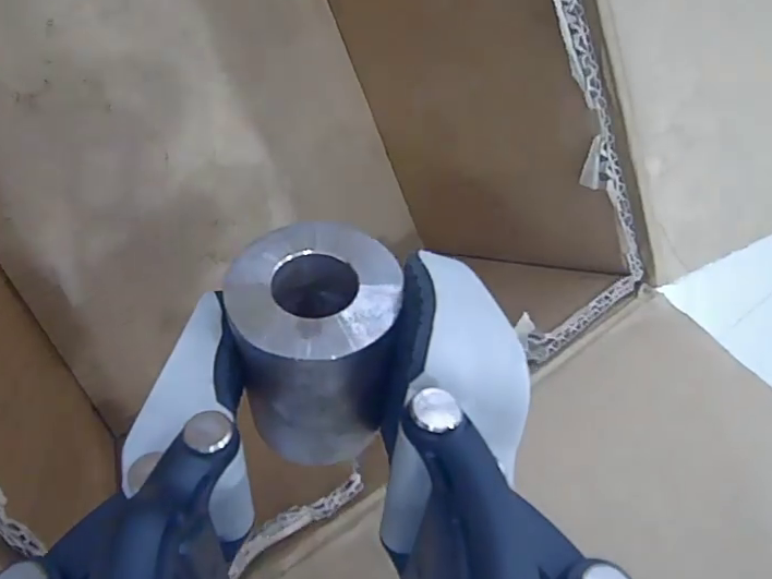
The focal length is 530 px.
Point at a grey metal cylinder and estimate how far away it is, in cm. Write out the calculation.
Pixel: (312, 299)
Opposite edges: (312, 222), (312, 465)
Span in the image = 465 - 222 = 243 px
Actual span ≈ 5.6 cm
Distance from the camera = focal length × actual span / span in the image = 530 × 5.6 / 243 = 12.2 cm
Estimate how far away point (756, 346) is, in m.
1.64
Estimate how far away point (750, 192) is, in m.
0.21
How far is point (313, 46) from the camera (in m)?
0.30
